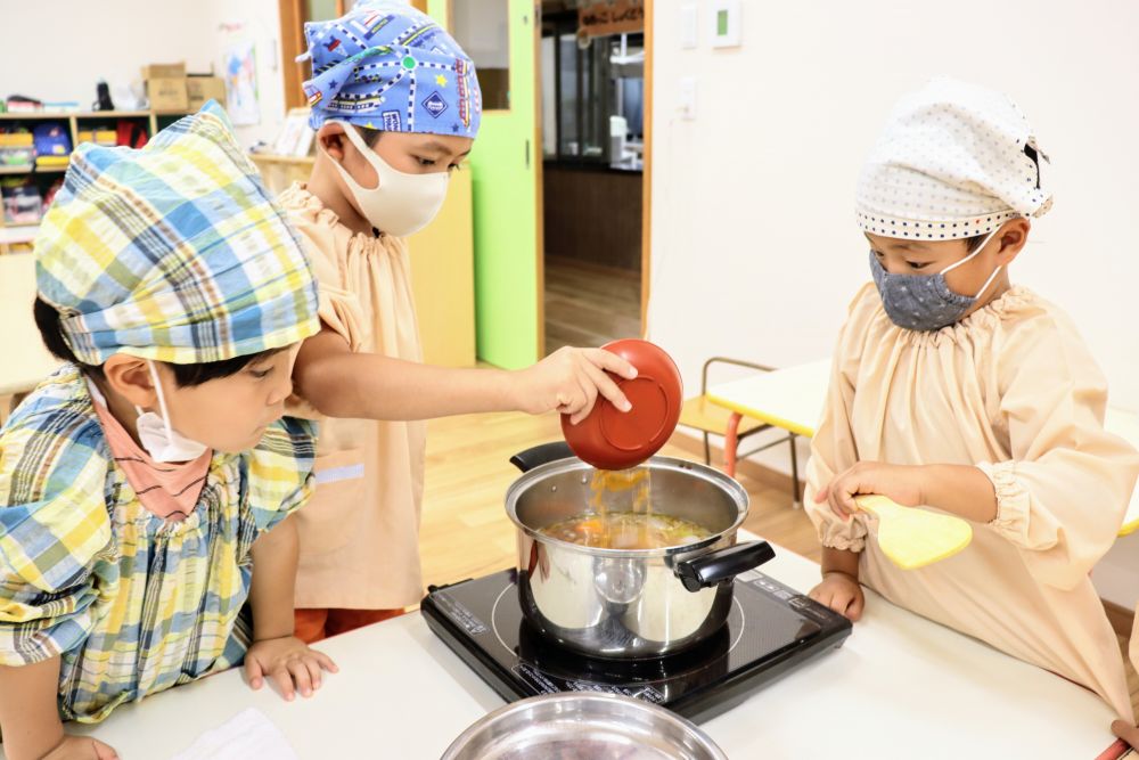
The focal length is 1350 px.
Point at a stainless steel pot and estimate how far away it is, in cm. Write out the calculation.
Position in the image: (620, 577)
Endpoints: (519, 545), (772, 556)
Size in the image = √((772 - 519)² + (556 - 545)²) = 253 px
Real size ≈ 23.6 cm
Distance from the camera = focal length × real size / size in the image = 1350 × 23.6 / 253 = 125.9 cm
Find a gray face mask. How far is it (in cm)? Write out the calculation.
Position in the image: (925, 295)
Endpoints: (882, 300), (988, 288)
Size in the image = √((988 - 882)² + (300 - 288)²) = 107 px
Real size ≈ 11.2 cm
Distance from the camera = focal length × real size / size in the image = 1350 × 11.2 / 107 = 141.3 cm
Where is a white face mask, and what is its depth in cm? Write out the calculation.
Position in the image: (394, 193)
Endpoints: (321, 148), (432, 219)
Size in the image = √((432 - 321)² + (219 - 148)²) = 132 px
Real size ≈ 15.7 cm
Distance from the camera = focal length × real size / size in the image = 1350 × 15.7 / 132 = 160.6 cm
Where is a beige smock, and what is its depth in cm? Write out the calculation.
Position in the image: (361, 451)
Endpoints: (313, 195), (365, 609)
Size in the image = √((365 - 313)² + (609 - 195)²) = 417 px
Real size ≈ 51.5 cm
Distance from the camera = focal length × real size / size in the image = 1350 × 51.5 / 417 = 166.7 cm
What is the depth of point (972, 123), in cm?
132.4
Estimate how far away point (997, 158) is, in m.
1.328
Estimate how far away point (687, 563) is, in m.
1.199
